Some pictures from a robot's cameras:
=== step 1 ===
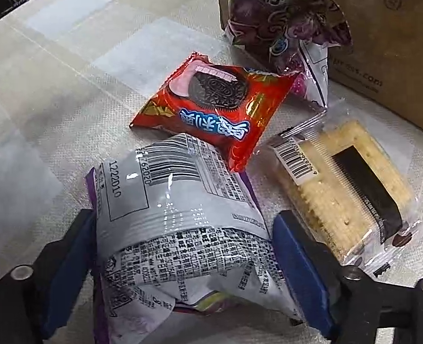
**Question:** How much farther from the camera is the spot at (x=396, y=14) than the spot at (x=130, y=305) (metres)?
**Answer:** 0.036m

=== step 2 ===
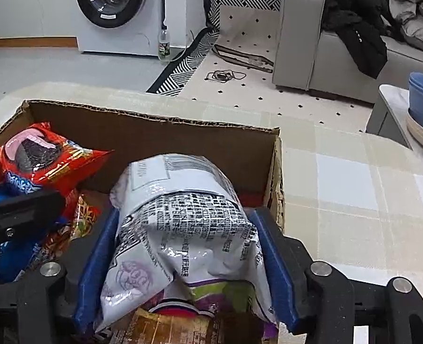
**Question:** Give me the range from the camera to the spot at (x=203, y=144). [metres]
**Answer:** 0.217m

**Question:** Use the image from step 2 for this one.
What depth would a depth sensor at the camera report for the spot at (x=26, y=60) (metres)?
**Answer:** 1.903m

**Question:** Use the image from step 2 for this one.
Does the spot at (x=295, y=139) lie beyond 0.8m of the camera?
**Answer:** no

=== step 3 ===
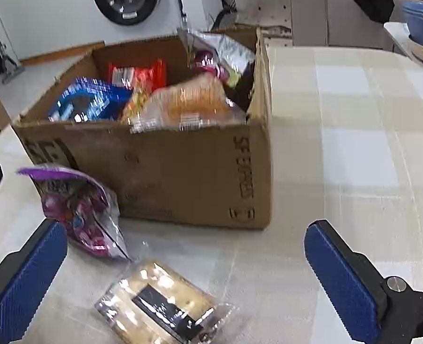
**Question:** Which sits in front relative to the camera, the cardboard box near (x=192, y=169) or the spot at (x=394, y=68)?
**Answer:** the cardboard box near (x=192, y=169)

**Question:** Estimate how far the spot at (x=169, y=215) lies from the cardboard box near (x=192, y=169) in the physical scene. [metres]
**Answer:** 0.067m

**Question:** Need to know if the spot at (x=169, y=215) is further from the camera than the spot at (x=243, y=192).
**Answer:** yes

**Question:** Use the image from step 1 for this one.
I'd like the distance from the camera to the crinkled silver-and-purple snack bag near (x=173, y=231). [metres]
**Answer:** 0.095m

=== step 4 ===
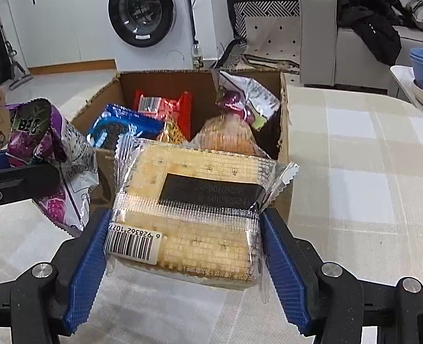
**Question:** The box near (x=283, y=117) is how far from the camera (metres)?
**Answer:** 0.248m

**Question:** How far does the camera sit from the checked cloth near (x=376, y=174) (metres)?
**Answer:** 0.324m

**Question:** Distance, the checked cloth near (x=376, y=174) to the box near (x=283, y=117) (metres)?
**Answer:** 0.172m

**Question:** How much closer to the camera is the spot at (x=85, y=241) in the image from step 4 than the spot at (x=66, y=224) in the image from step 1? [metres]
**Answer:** 0.058m

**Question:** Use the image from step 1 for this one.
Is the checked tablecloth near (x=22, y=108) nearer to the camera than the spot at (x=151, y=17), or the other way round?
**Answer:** the checked tablecloth near (x=22, y=108)

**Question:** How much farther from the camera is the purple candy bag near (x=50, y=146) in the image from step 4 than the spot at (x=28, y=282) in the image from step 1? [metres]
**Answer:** 0.079m

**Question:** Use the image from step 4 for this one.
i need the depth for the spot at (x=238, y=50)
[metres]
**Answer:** 2.273m

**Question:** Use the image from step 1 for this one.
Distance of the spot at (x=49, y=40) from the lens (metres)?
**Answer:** 0.237m

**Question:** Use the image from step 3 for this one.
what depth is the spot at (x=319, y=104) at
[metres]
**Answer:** 0.348m

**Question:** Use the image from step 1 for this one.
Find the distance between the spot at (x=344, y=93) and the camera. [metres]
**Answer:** 0.191m

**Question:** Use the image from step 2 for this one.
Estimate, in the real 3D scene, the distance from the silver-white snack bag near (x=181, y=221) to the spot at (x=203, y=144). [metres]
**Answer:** 0.132m

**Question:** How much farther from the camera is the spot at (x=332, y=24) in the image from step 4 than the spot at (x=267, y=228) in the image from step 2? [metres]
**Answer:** 1.274m

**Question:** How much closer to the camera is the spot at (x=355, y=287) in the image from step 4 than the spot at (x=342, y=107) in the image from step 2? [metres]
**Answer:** 1.440m

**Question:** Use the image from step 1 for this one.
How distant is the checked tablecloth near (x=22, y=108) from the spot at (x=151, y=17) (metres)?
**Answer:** 0.147m

